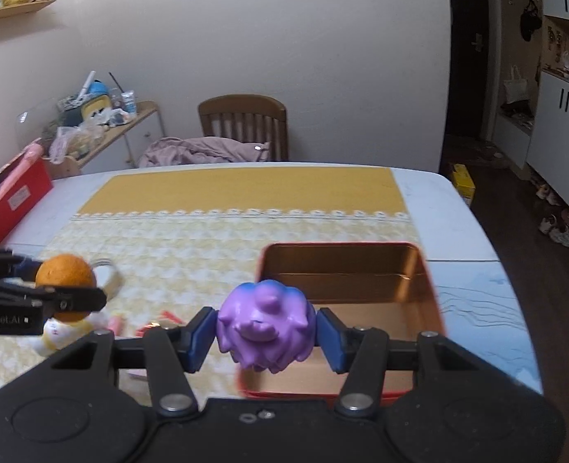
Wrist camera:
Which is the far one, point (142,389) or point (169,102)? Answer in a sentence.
My answer is point (169,102).

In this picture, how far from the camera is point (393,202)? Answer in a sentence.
I'd estimate 519 millimeters.

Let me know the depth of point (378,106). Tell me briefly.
Roughly 1188 millimeters from the viewpoint.

